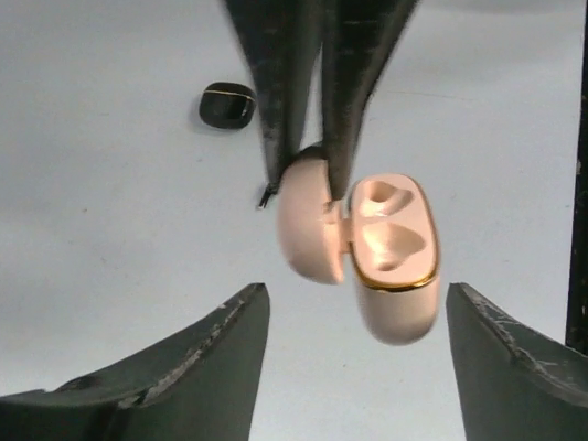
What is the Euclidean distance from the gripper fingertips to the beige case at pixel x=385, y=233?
2.9 cm
